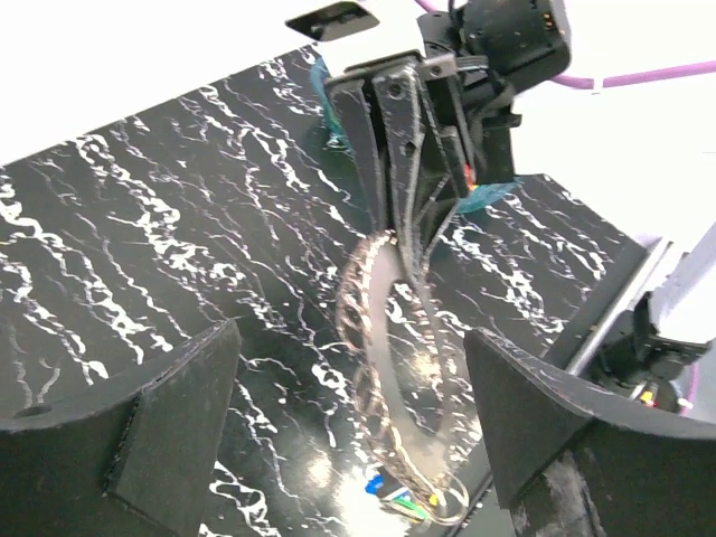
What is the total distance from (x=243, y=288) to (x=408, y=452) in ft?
1.384

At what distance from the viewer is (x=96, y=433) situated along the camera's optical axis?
2.71 inches

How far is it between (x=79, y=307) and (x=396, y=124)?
47.1 cm

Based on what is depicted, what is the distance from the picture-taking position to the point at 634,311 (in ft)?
1.832

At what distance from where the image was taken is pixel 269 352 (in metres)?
0.539

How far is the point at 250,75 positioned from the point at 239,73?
18mm

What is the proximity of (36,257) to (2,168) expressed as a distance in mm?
162

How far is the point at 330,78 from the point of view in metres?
0.261

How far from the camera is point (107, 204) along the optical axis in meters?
0.601

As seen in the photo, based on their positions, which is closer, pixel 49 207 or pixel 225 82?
pixel 49 207

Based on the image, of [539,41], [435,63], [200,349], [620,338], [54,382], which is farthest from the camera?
[620,338]

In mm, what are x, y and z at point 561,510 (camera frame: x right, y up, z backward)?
(36, -42, -76)

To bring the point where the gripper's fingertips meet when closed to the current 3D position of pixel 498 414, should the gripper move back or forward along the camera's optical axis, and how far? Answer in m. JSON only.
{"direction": "back", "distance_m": 0.039}

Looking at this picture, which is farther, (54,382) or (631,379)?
(631,379)

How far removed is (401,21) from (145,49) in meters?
0.559

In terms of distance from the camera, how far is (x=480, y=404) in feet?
0.417

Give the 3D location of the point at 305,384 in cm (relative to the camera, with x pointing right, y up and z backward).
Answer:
(-6.5, -13.5, -52.8)

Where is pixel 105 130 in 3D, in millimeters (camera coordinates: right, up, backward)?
(-391, 219, -664)

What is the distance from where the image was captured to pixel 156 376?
92mm

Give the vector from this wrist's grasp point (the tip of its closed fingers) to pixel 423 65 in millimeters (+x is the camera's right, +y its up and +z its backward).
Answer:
(37, 134, -90)

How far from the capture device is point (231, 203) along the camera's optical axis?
641mm

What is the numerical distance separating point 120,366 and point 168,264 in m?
0.142

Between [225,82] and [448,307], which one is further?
[225,82]

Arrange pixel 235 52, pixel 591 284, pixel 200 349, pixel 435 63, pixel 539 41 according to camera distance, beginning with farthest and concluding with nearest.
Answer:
pixel 235 52, pixel 591 284, pixel 539 41, pixel 435 63, pixel 200 349

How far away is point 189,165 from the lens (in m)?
0.662

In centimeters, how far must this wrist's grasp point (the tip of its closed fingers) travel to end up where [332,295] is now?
44.8

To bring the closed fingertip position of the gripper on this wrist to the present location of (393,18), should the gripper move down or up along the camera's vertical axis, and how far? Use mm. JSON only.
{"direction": "up", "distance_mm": 157}
